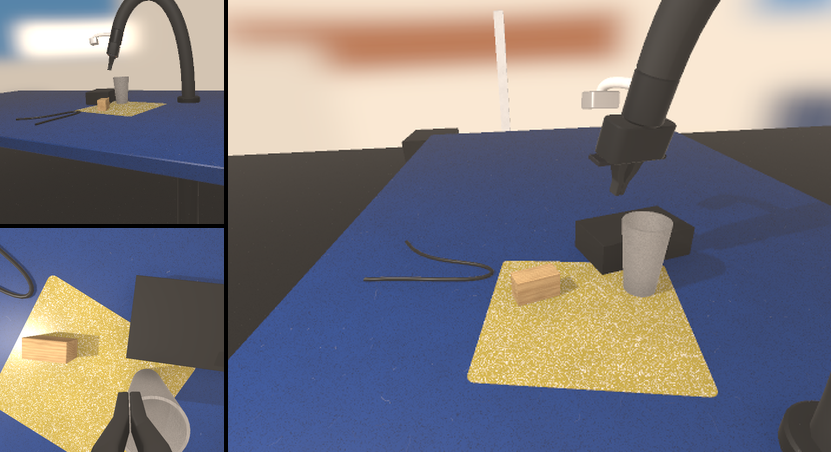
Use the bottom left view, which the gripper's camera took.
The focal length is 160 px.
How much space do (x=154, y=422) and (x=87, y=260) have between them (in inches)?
9.73

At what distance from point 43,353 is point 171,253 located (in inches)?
9.13

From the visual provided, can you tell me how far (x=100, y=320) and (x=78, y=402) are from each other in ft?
0.475

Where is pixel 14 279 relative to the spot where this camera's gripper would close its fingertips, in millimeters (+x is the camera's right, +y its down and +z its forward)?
(-168, -139, 158)

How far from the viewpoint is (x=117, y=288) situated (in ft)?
0.794

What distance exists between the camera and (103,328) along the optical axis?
0.253 metres

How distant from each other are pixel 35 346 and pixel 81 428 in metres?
0.164

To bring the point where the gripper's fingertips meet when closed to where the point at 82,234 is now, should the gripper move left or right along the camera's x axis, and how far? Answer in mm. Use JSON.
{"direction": "left", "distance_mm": 55}

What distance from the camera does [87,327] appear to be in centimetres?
25.7

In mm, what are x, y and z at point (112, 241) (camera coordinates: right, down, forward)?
(2, -146, 235)

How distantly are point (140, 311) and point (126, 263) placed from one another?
0.308 ft

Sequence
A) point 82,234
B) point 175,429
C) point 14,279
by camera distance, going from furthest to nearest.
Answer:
point 14,279
point 82,234
point 175,429

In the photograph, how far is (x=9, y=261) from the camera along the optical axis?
25.9 centimetres

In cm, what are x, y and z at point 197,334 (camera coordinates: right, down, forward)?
(10.2, -0.7, 18.0)

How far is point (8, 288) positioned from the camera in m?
0.272

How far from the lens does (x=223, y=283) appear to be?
0.215 m

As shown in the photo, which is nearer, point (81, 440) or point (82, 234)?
point (82, 234)

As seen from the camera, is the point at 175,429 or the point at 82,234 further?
the point at 82,234

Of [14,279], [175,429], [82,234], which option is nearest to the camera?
[175,429]

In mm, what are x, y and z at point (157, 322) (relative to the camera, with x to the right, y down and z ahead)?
(55, -22, 186)

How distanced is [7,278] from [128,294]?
0.198m

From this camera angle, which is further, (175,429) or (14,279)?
(14,279)

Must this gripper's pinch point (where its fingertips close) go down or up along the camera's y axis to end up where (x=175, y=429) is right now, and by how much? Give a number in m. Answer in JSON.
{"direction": "down", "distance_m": 0.051}

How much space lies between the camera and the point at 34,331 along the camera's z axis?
273 mm

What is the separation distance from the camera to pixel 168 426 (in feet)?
0.568

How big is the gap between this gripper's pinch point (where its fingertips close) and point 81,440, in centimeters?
23.1

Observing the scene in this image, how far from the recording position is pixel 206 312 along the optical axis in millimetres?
175
